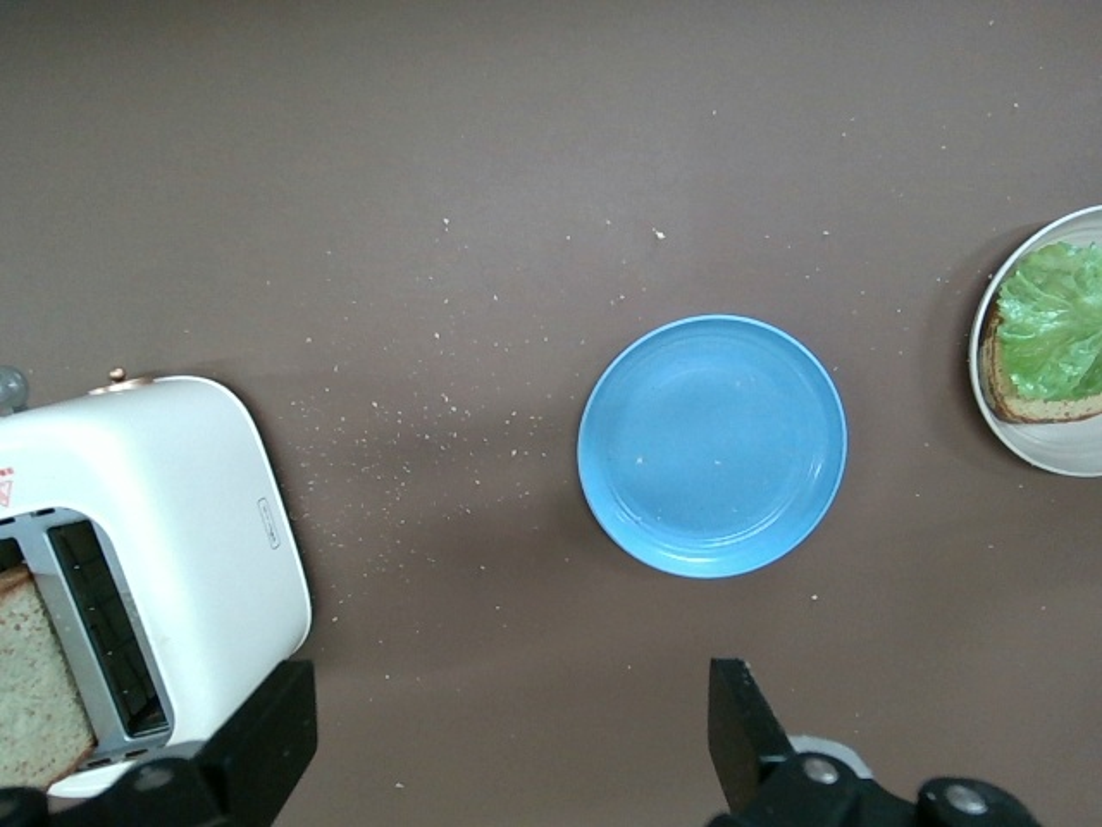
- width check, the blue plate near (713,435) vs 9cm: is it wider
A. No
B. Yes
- B. Yes
